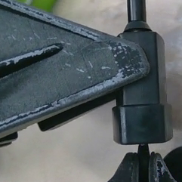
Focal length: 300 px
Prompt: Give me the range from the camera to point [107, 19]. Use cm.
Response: Maybe 26.1 cm.

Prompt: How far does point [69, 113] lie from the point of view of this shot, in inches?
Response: Point [69, 113] sits about 7.3 in away.

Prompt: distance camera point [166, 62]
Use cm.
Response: Around 20.0 cm.

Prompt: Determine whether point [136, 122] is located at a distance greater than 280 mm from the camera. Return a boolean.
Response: false

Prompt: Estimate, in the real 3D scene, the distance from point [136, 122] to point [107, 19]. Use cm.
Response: Approximately 15.8 cm.

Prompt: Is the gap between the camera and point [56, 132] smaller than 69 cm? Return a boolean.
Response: true

